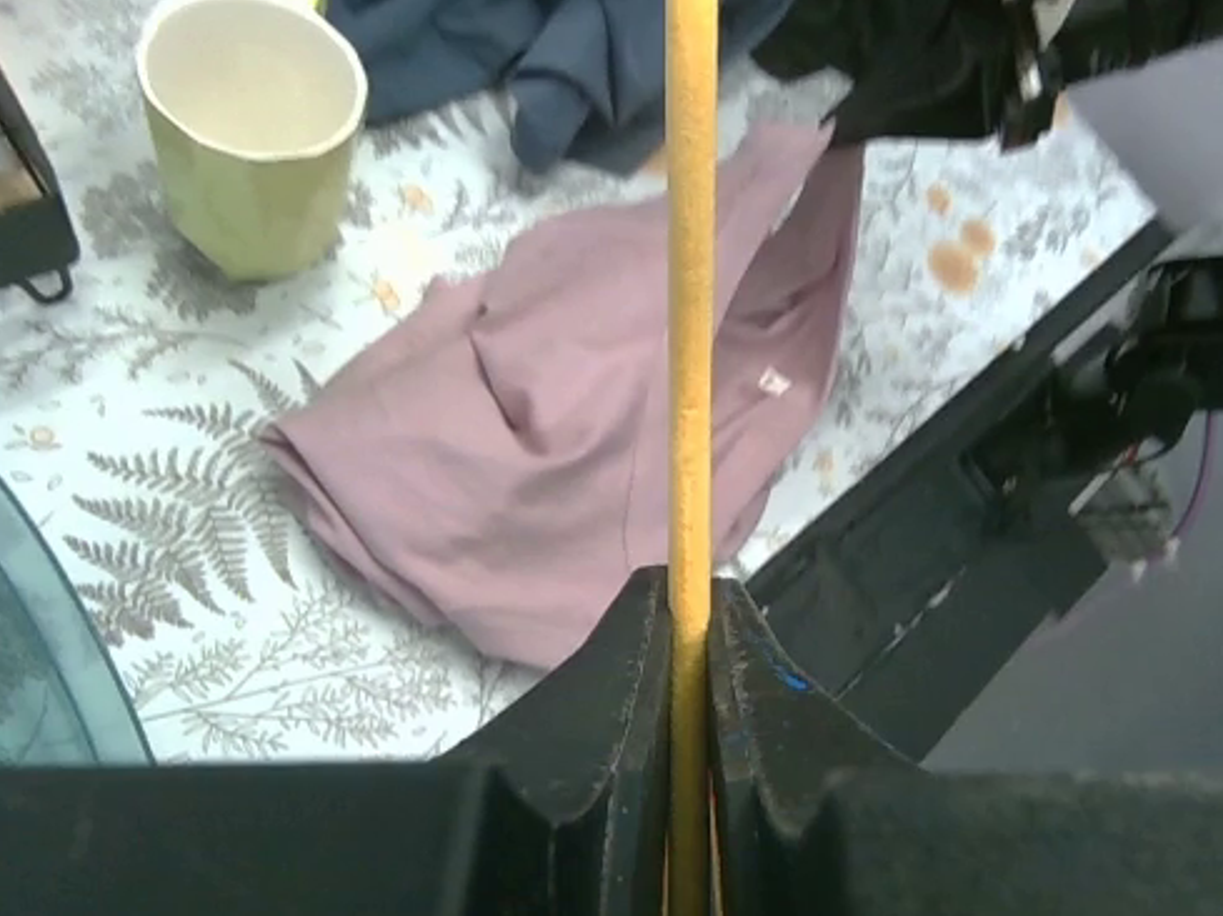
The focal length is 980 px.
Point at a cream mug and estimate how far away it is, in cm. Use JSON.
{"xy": [253, 83], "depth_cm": 40.4}
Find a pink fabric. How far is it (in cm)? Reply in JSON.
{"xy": [481, 464], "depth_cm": 42.5}
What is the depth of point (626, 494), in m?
0.46
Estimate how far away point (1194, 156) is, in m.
0.79
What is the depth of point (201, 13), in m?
0.38
